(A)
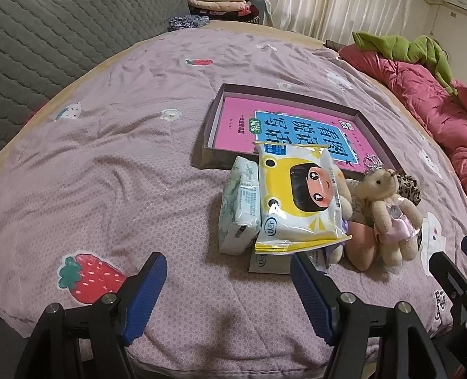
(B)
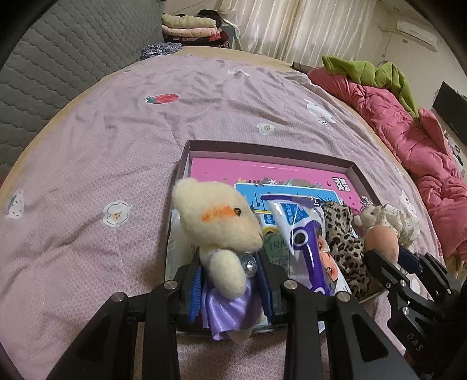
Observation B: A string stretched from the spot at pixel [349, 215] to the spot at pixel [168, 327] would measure 19 cm.
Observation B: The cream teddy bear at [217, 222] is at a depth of 9 cm.
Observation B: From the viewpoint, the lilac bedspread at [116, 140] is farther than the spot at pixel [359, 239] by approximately 9 cm.
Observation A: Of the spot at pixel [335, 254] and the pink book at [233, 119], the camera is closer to the spot at pixel [335, 254].
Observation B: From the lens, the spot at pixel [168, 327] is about 5 cm away.
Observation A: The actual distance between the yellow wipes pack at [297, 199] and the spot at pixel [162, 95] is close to 32 cm.
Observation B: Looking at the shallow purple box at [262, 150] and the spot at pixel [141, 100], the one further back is the spot at pixel [141, 100].
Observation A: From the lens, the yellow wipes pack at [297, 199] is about 17 cm away.
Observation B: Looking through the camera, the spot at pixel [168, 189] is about 21 cm away.
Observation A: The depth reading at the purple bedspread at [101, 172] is 22 cm.
